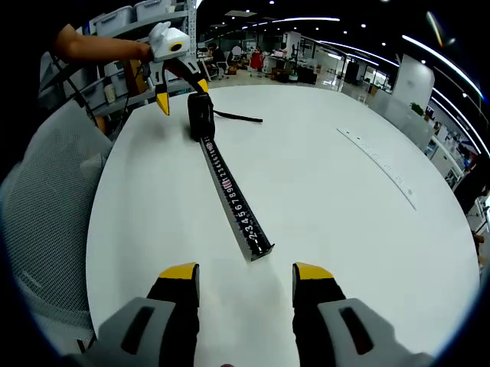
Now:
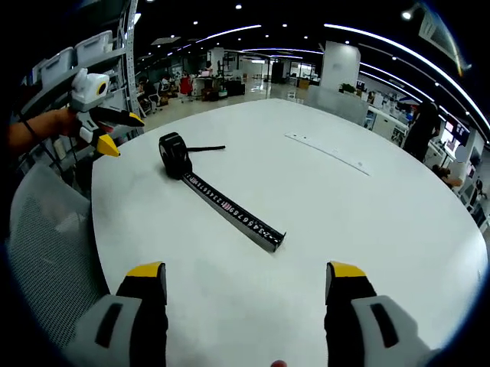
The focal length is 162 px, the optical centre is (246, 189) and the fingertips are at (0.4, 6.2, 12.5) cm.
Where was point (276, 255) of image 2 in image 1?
[253, 266]
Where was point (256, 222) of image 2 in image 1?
[249, 215]
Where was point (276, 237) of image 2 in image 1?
[262, 245]
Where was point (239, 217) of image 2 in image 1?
[232, 201]
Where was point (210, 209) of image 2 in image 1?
[210, 181]
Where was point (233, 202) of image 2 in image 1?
[234, 181]
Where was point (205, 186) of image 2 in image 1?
[216, 155]
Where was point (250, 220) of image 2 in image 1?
[243, 210]
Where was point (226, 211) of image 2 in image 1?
[223, 189]
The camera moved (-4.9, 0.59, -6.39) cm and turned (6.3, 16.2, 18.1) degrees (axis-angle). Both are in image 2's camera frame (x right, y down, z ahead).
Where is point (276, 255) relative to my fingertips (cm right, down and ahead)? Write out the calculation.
Same point in image 1: (253, 266)
Lens distortion: small
Without the rotation = (253, 266) rotated by (-6.3, -16.2, -18.1) degrees = (235, 290)
Parallax in x = 235 - 276 = -41 px
Pixels from centre = 235 - 246 = -11 px
Depth = (focal length * move right - pixels from centre * move ahead) / parallax = (162 * (-4.9) - (-11) * (-6.39)) / (-41) = (-793.8 - 70.29) / (-41) = -864.09 / (-41) = 21.1 cm
Right of the camera ≈ 4.2 cm
Down from the camera ≈ 9.3 cm
Offset = (right, down, depth) - fingertips = (4.2, 9.3, 21.1) - (0.4, 6.2, 12.5) = (3.8, 3.1, 8.6) cm
Between the fingers? no
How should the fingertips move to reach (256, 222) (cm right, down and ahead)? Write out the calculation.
Same point in image 1: (249, 215)
Lens distortion: small
Without the rotation = (249, 215) rotated by (-6.3, -16.2, -18.1) degrees = (214, 240)
Parallax in x = 214 - 256 = -42 px
Pixels from centre = 214 - 246 = -32 px
Depth = (focal length * move right - pixels from centre * move ahead) / parallax = (162 * (-4.9) - (-32) * (-6.39)) / (-42) = (-793.8 - 204.48) / (-42) = -998.28 / (-42) = 23.8 cm
Right of the camera = (x - centre x) * depth / focal length = (256 - 246) * 23.8 / 162 = 1.5 cm
Down from the camera = (y - centre y) * depth / focal length = (222 - 189) * 23.8 / 162 = 4.8 cm
Offset = (right, down, depth) - fingertips = (1.5, 4.8, 23.8) - (0.4, 6.2, 12.5) = (1.1, -1.4, 11.3) cm
Between the fingers? no
